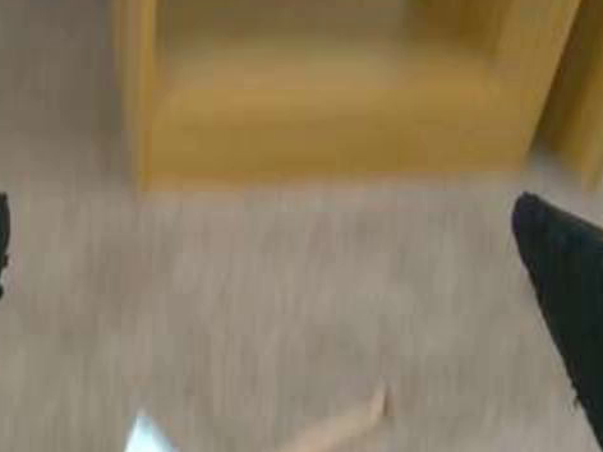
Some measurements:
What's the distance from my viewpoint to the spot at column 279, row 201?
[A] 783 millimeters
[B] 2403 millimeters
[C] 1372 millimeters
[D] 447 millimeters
[A] 783 millimeters
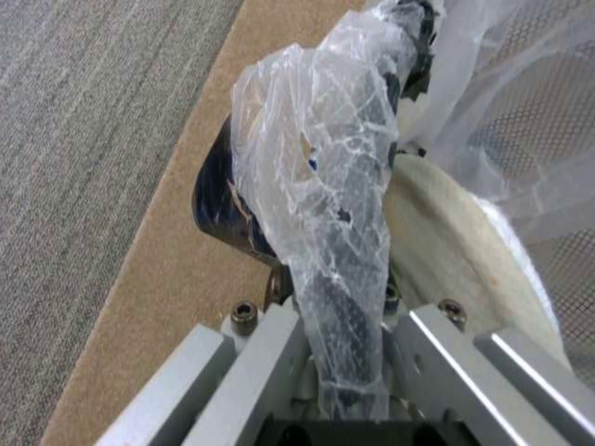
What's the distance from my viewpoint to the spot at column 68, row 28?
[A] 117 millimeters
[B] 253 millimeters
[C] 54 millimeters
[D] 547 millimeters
[D] 547 millimeters
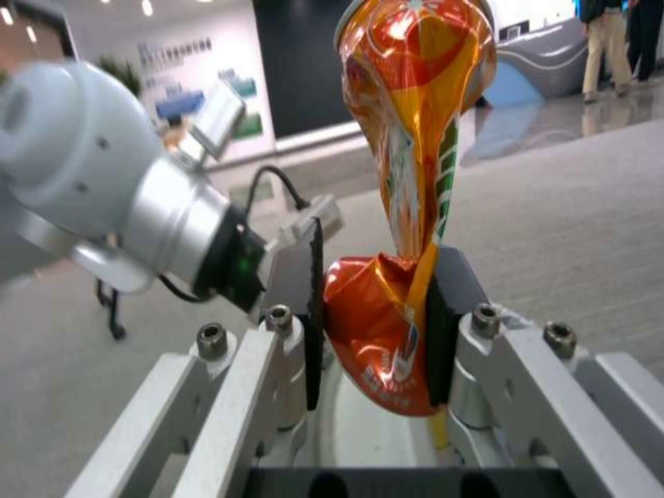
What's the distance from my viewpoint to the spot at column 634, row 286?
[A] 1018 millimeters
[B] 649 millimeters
[A] 1018 millimeters
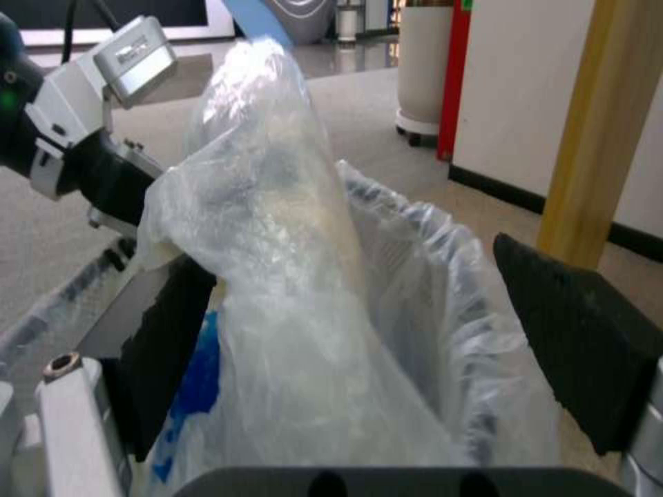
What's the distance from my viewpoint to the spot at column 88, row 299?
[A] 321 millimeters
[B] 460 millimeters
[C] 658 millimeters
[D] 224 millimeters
[D] 224 millimeters
